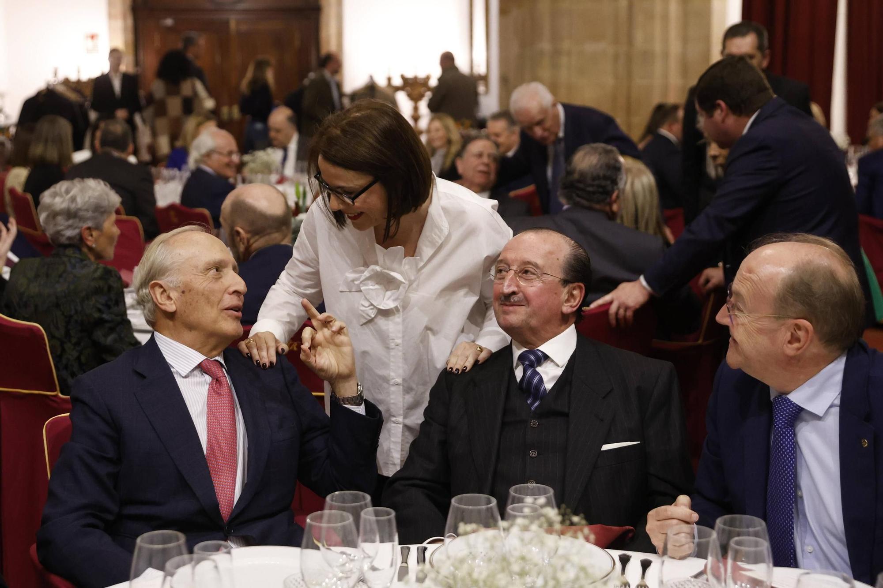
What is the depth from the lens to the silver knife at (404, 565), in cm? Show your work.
Edges: (405, 545), (402, 581)
Real size across the view ≈ 6.1 cm
Size in the image = √((405 − 402)² + (581 − 545)²) = 36 px
Focal length ≈ 980 px
Depth = focal length × real size ÷ size in the image = 980 × 6.1 ÷ 36 = 166.1 cm
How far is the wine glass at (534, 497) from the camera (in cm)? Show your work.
Edges: (508, 494), (554, 496)
Real size across the view ≈ 7.5 cm
Size in the image = √((554 − 508)² + (496 − 494)²) = 46 px
Depth = focal length × real size ÷ size in the image = 980 × 7.5 ÷ 46 = 159.8 cm
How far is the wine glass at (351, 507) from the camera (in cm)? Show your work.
Edges: (325, 499), (360, 521)
Real size across the view ≈ 6.7 cm
Size in the image = √((360 − 325)² + (521 − 499)²) = 41 px
Depth = focal length × real size ÷ size in the image = 980 × 6.7 ÷ 41 = 160.1 cm
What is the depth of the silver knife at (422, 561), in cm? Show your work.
Edges: (422, 545), (420, 582)
Real size across the view ≈ 6.7 cm
Size in the image = √((422 − 420)² + (582 − 545)²) = 37 px
Depth = focal length × real size ÷ size in the image = 980 × 6.7 ÷ 37 = 177.5 cm
